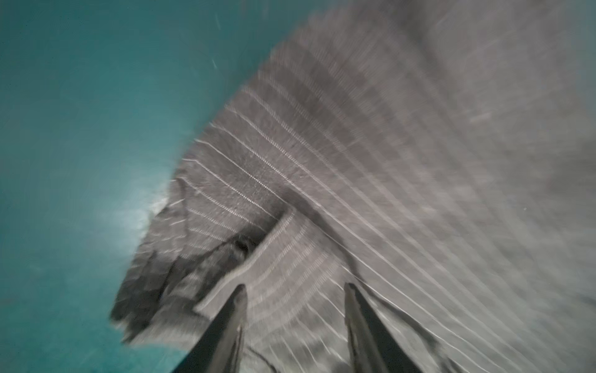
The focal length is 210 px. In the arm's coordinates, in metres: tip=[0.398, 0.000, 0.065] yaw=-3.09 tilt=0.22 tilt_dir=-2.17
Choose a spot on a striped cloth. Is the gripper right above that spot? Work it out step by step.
Striped cloth: pixel (386, 162)
Where the gripper would land: (284, 243)
Gap right in the image: about 0.069 m
Gap up in the image: about 0.048 m
Image right, in the arm's axes = (cos(yaw), sin(yaw)) = (cos(-3.09), sin(-3.09)) = (-0.999, -0.052)
Image up, in the arm's axes = (-sin(yaw), cos(yaw)) = (0.052, -0.999)
Move = gap right * image right + gap up * image up = 0.069 * (-0.999, -0.052) + 0.048 * (0.052, -0.999) = (-0.066, -0.052) m
New position = tip + move = (0.398, 0.000) + (-0.066, -0.052) = (0.332, -0.052) m
Length of the move = sqrt((-0.066)^2 + (-0.052)^2) = 0.084 m
Lined up (within 0.02 m)? 0.084 >= 0.02, so no
